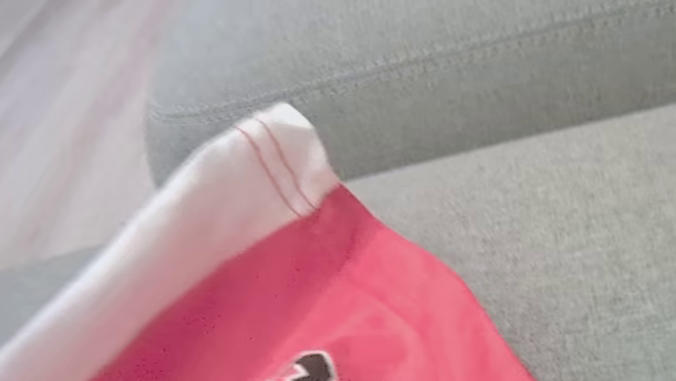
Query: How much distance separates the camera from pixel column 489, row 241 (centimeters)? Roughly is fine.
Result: 18cm
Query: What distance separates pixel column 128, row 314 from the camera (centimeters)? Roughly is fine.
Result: 17cm
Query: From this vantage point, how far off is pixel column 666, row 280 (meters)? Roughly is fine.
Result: 0.15m
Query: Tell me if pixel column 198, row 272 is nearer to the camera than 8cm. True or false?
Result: false
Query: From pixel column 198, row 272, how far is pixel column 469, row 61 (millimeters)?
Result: 242mm
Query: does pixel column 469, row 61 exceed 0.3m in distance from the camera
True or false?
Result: true
